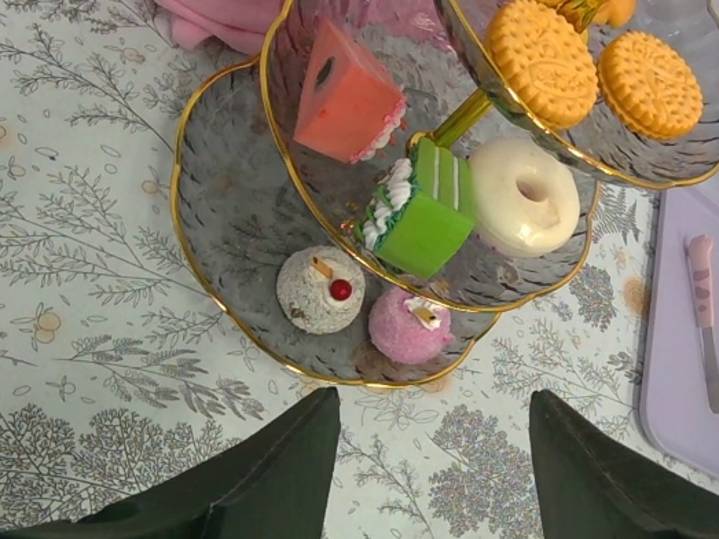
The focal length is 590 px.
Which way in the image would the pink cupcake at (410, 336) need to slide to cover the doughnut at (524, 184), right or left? right
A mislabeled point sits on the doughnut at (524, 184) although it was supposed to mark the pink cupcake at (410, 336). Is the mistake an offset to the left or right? right
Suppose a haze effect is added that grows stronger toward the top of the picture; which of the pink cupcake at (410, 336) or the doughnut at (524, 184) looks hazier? the doughnut
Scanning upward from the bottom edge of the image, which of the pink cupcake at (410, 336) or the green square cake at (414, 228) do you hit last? the green square cake
